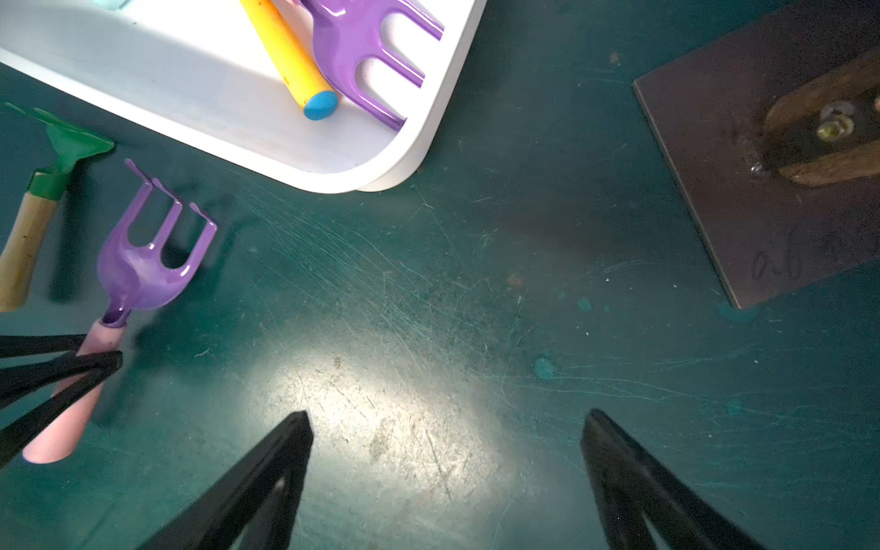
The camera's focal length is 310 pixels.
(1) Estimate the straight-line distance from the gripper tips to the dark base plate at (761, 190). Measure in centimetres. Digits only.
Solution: 23.1
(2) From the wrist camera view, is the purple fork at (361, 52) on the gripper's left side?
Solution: Yes
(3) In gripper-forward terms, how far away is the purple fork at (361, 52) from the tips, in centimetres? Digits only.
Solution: 18.5
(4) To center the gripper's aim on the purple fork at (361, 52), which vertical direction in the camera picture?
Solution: up
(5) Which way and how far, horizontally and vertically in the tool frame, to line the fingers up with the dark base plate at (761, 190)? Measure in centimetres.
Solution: right 19.2 and up 4.2
